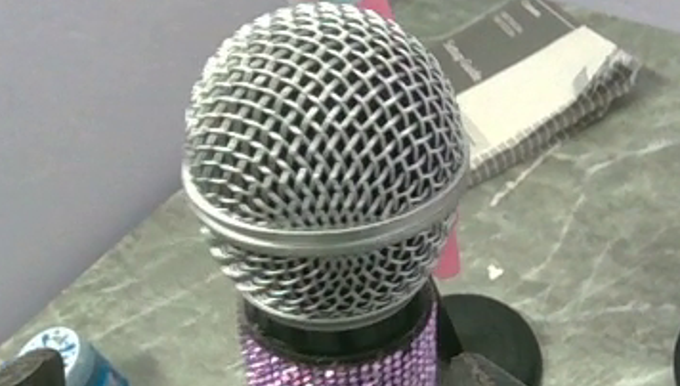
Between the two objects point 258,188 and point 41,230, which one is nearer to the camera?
point 258,188

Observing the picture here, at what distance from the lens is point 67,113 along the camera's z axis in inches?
28.22

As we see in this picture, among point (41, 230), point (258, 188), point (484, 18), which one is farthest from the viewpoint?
point (484, 18)

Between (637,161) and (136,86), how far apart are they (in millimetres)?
428

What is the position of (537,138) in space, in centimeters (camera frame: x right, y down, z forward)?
(15.2, -4.1, 66.3)

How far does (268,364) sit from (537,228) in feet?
1.581

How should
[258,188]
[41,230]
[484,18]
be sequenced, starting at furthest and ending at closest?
[484,18] → [41,230] → [258,188]

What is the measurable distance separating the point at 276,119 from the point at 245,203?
15 mm

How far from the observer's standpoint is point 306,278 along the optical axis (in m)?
0.142

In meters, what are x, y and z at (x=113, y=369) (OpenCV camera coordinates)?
(-0.178, 0.139, 0.632)

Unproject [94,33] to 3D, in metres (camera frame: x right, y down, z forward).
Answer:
(-0.211, -0.135, 0.709)

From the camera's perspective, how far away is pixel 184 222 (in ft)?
2.484

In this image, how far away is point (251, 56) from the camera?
0.141m

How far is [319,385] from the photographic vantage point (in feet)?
0.515

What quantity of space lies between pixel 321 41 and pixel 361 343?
0.180 ft

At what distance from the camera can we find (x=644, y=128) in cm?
64.8

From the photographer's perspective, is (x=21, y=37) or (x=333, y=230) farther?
(x=21, y=37)

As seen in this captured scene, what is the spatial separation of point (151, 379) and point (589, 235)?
0.347 metres

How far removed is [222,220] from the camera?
0.453 ft

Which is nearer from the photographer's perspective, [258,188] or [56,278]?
[258,188]

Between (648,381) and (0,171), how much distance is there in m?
0.531

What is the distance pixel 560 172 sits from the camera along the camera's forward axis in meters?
0.646

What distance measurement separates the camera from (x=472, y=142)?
67.8cm
